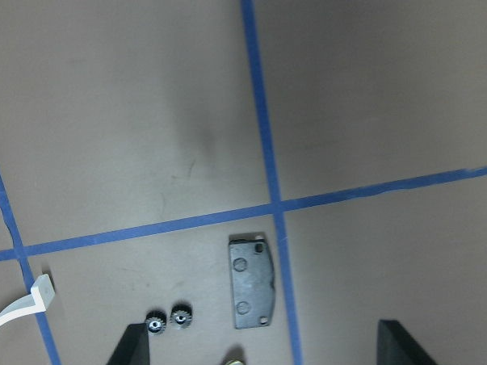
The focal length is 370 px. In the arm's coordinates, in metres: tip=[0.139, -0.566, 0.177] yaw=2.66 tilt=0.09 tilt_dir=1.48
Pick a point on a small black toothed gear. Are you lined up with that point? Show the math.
Small black toothed gear: at (157, 318)
Where the gripper would land: (239, 218)
Error right in the image ≈ -0.082 m
Error up in the image ≈ -0.097 m
Image right, in the arm's axes = (cos(yaw), sin(yaw)) = (cos(2.66), sin(2.66)) = (-0.886, 0.463)
Image up, in the arm's axes = (-sin(yaw), cos(yaw)) = (-0.463, -0.886)
Move = error right × image right + error up × image up = -0.082 × (-0.886, 0.463) + (-0.097) × (-0.463, -0.886) = (0.118, 0.048) m
New position = tip + move = (0.139, -0.566) + (0.118, 0.048) = (0.257, -0.518) m
Length of the move = √(0.118² + 0.048²) = 0.127 m
Lined up (within 0.02 m)? 0.127 ≥ 0.02, so no
